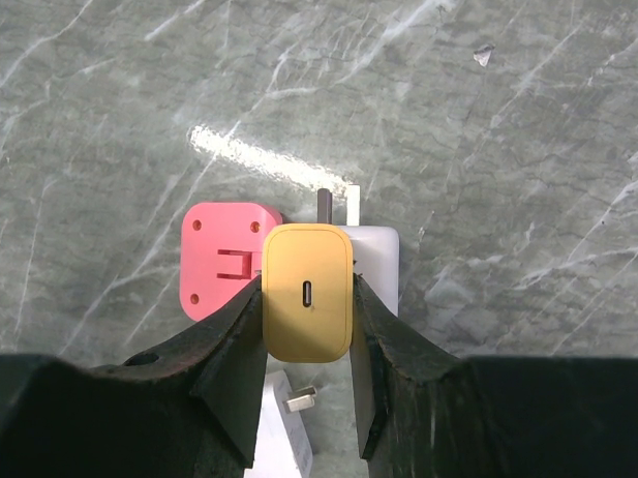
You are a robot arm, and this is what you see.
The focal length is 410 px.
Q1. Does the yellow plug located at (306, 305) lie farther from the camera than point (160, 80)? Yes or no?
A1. No

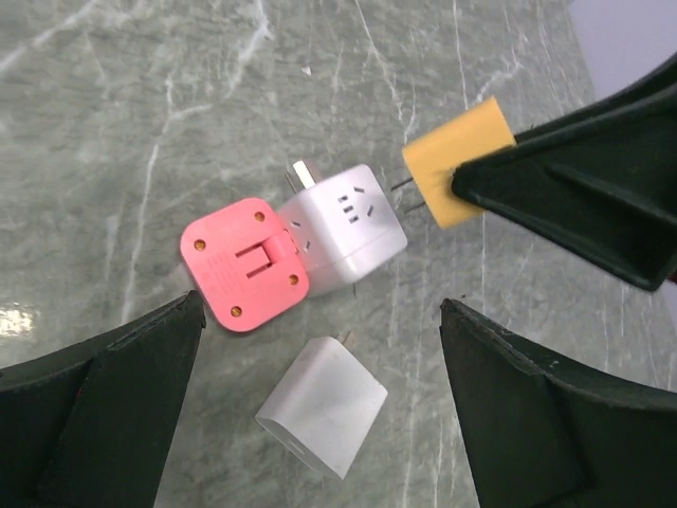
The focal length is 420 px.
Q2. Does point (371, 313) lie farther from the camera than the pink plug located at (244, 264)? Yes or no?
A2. Yes

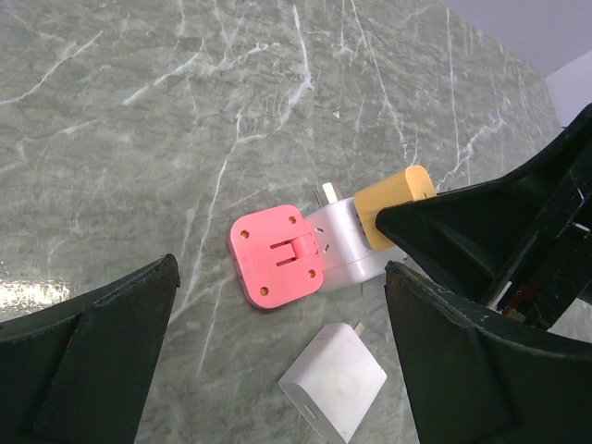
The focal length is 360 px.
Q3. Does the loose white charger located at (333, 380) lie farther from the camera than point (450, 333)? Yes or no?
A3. Yes

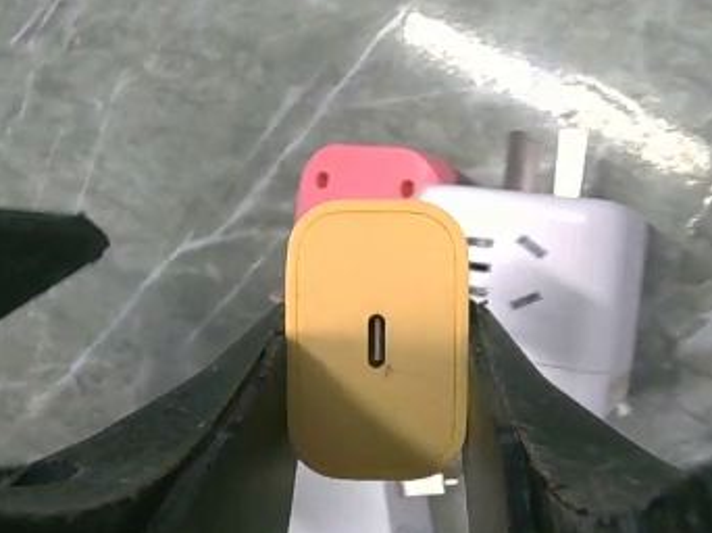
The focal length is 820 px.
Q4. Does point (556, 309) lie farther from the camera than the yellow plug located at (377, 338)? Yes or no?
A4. Yes

